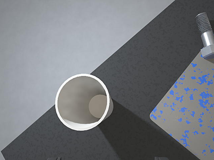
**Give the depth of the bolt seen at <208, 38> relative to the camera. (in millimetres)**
about 277 millimetres

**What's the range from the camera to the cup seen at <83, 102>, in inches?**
about 11.3 inches

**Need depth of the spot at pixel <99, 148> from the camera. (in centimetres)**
about 29.3 centimetres

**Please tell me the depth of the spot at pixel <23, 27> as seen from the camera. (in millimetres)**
about 1153 millimetres

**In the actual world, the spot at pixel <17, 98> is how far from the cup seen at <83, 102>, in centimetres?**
about 92.7 centimetres

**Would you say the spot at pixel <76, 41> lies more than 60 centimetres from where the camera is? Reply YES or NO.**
YES

